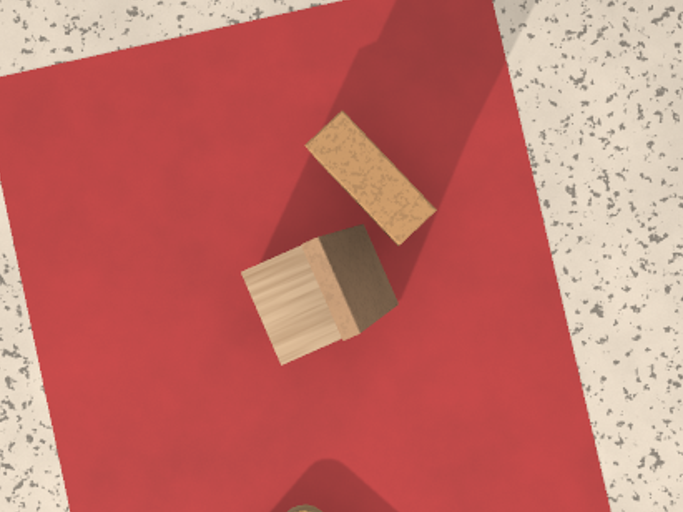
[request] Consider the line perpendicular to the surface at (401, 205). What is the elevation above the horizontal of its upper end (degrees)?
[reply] about 90 degrees
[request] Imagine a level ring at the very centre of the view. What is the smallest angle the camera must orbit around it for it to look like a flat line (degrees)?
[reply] about 87 degrees
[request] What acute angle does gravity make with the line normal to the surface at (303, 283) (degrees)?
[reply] about 0 degrees
